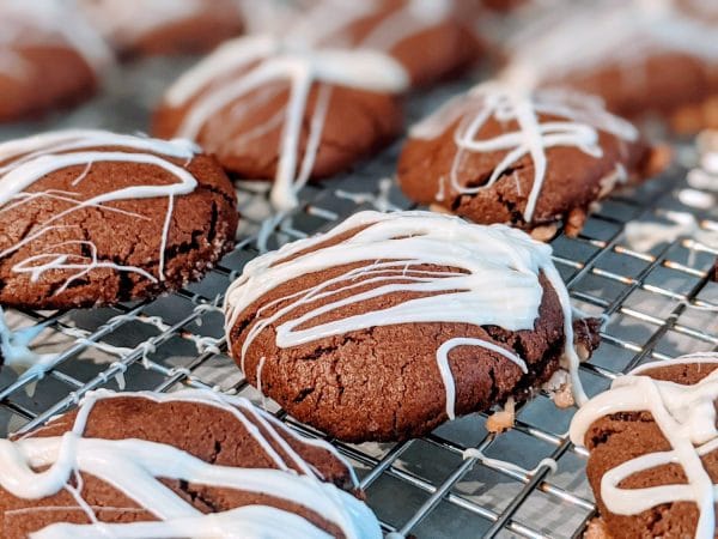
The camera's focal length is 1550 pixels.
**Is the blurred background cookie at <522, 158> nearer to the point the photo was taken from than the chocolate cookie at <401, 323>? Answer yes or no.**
No

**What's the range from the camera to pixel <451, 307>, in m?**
0.309 m

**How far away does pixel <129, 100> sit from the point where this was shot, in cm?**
48.2 cm

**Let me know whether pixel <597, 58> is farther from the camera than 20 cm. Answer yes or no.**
Yes

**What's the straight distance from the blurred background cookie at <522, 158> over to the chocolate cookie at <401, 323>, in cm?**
7.7 cm

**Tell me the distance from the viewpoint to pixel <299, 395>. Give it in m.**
0.306 m

